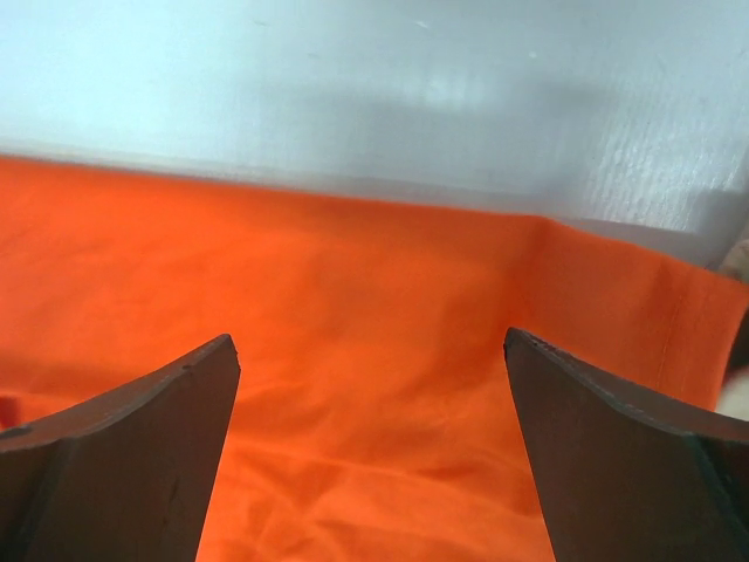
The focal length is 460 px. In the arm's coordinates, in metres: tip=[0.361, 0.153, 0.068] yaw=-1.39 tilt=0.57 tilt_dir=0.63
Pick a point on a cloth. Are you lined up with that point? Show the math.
Cloth: at (376, 450)
Going straight down, the gripper lands at: (404, 287)
Gap right in the image ≈ -0.014 m
Gap up in the image ≈ -0.092 m
Image right, in the arm's axes = (cos(yaw), sin(yaw)) = (cos(-1.39), sin(-1.39)) = (0.180, -0.984)
Image up, in the arm's axes = (-sin(yaw), cos(yaw)) = (0.984, 0.180)
Move = gap right * image right + gap up * image up = -0.014 * (0.180, -0.984) + (-0.092) * (0.984, 0.180) = (-0.093, -0.003) m
Target = tip + move = (0.361, 0.153) + (-0.093, -0.003) = (0.268, 0.150) m
Length of the move = sqrt((-0.093)^2 + (-0.003)^2) = 0.093 m
Lined up (within 0.02 m)? 0.093 >= 0.02, so no
